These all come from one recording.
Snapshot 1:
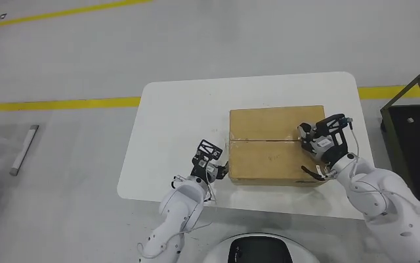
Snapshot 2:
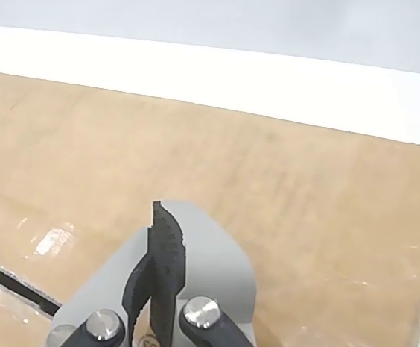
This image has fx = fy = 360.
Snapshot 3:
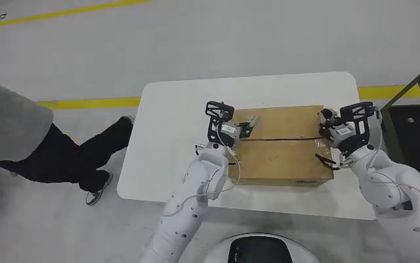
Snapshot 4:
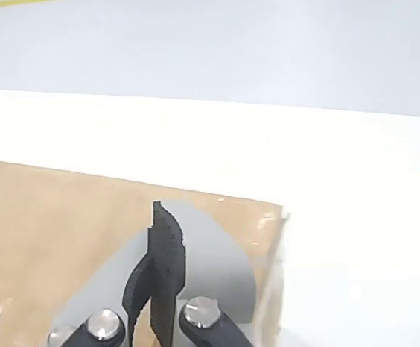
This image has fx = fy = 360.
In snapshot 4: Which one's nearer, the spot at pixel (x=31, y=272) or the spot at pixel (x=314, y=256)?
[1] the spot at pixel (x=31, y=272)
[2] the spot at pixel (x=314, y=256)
1

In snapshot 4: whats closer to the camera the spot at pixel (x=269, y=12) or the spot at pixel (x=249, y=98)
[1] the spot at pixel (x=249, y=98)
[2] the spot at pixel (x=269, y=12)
1

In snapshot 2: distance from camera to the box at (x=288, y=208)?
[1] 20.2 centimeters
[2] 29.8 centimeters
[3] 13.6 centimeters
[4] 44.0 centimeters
3

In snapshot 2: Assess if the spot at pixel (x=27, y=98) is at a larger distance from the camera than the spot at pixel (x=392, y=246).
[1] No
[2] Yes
2

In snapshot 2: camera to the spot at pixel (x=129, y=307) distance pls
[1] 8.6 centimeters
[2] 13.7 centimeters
1

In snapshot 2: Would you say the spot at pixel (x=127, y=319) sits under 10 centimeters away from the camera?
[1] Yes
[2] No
1

